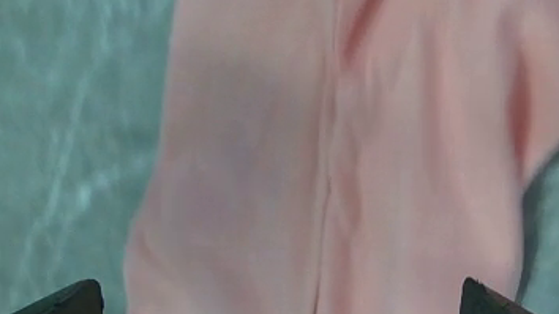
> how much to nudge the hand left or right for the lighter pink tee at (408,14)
Right: 4.8 cm
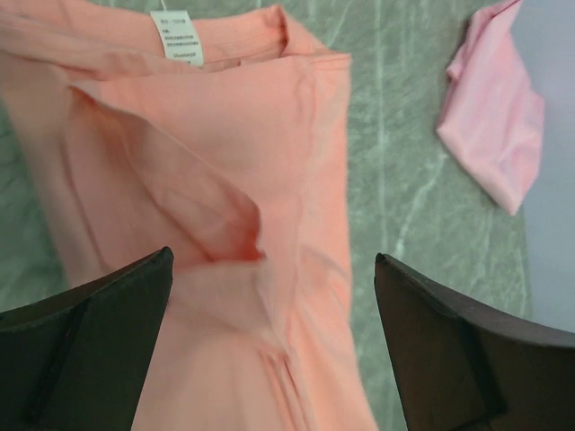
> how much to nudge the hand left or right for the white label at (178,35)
Left: 6.5 cm
